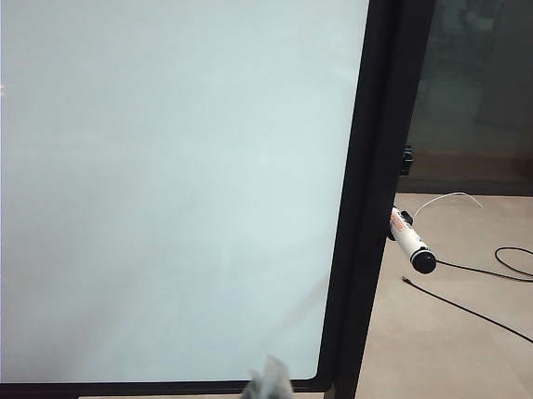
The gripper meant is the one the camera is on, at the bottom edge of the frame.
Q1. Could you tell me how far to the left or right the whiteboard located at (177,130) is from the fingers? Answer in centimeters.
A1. Left 7.9 centimeters

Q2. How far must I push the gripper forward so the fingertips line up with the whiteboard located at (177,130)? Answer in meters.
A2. About 0.209 meters

